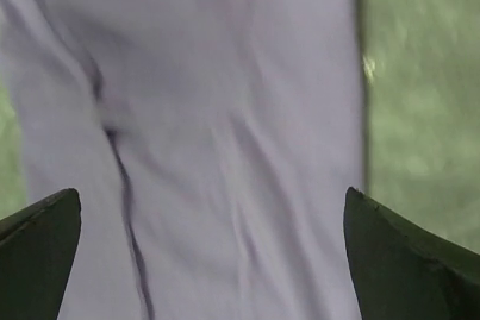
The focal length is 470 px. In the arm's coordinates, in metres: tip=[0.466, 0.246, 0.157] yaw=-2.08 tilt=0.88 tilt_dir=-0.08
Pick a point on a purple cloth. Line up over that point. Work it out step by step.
Purple cloth: pixel (178, 56)
Where the gripper would land: (328, 154)
Error right in the picture: about -0.100 m
Error up in the picture: about 0.060 m
Picture right, in the arm's axes = (cos(yaw), sin(yaw)) = (cos(-2.08), sin(-2.08)) = (-0.487, -0.873)
Picture up, in the arm's axes = (-sin(yaw), cos(yaw)) = (0.873, -0.487)
Move = error right * picture right + error up * picture up = -0.100 * (-0.487, -0.873) + 0.060 * (0.873, -0.487) = (0.101, 0.058) m
Goal = tip + move = (0.466, 0.246) + (0.101, 0.058) = (0.567, 0.304) m
Length of the move = sqrt(0.101^2 + 0.058^2) = 0.116 m
Lined up already (within 0.02 m)? 0.116 >= 0.02, so no
